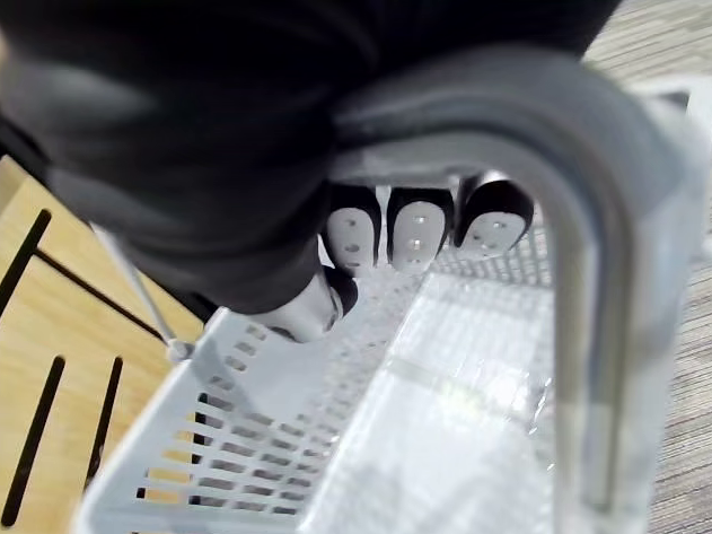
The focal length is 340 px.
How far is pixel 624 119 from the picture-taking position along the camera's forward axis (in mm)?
49

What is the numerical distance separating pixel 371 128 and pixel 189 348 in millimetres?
187

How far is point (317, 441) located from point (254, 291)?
266mm

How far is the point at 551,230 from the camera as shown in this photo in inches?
2.52

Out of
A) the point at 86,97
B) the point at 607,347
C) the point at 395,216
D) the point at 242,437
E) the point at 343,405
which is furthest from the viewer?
the point at 343,405

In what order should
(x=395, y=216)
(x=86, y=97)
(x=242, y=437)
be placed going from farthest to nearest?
(x=242, y=437)
(x=395, y=216)
(x=86, y=97)

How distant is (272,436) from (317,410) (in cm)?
4.7

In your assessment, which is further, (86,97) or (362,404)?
(362,404)

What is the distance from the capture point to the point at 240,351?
21.8 centimetres

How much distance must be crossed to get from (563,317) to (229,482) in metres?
0.246

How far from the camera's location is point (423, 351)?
1.195 feet

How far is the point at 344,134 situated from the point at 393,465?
1.081 ft

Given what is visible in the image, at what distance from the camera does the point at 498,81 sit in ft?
0.174

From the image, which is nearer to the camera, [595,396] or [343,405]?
[595,396]

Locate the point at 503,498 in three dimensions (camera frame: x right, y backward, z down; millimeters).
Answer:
(118, -266, 184)

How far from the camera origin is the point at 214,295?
7.8 cm

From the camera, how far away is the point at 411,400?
343mm

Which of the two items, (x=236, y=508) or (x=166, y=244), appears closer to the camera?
(x=166, y=244)

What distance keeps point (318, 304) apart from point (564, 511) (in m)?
0.089

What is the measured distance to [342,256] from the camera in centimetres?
10.7

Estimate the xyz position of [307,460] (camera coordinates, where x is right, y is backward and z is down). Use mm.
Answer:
(-42, -290, 168)

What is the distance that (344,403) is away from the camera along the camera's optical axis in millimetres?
324

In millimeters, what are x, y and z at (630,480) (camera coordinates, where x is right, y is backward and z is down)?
(62, -75, 48)
